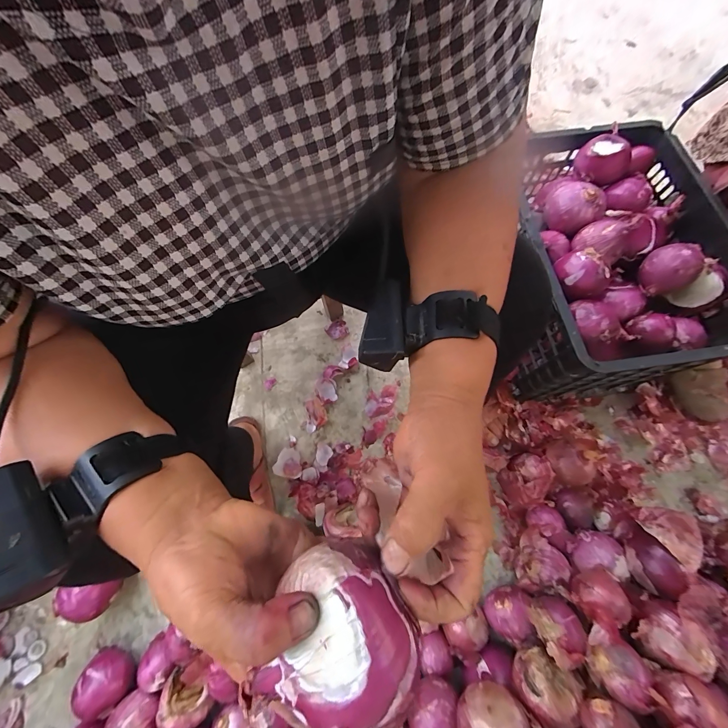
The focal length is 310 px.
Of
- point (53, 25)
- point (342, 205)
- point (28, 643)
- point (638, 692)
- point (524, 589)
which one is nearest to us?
point (53, 25)

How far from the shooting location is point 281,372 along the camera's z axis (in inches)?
29.96

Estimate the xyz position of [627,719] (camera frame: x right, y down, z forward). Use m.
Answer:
(0.338, 0.456, 0.402)

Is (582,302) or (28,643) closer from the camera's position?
(582,302)

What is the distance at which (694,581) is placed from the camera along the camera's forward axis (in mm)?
469

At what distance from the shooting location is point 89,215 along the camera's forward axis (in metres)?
0.167

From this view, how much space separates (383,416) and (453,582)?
1.789ft

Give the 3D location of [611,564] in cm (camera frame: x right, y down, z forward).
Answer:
(41.9, 33.9, 53.0)

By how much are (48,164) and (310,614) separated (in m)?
0.251

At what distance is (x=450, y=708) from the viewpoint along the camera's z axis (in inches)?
18.15

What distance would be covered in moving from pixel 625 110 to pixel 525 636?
58.30 inches

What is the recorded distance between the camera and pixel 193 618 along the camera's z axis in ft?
0.484

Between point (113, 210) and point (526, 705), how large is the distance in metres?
0.727

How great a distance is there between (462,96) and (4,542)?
36.4 centimetres

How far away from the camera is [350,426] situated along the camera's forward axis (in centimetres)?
71.7

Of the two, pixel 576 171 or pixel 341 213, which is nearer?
pixel 341 213

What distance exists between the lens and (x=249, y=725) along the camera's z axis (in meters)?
0.490

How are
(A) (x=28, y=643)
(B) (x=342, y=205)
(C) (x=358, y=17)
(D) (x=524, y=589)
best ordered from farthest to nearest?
(A) (x=28, y=643)
(D) (x=524, y=589)
(B) (x=342, y=205)
(C) (x=358, y=17)

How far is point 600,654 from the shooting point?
44.2cm

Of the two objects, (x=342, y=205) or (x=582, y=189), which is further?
(x=582, y=189)

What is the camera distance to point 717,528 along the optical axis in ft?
2.004

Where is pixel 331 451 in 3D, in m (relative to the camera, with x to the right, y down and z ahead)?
(-0.071, 0.195, 0.697)

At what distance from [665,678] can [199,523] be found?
657 mm
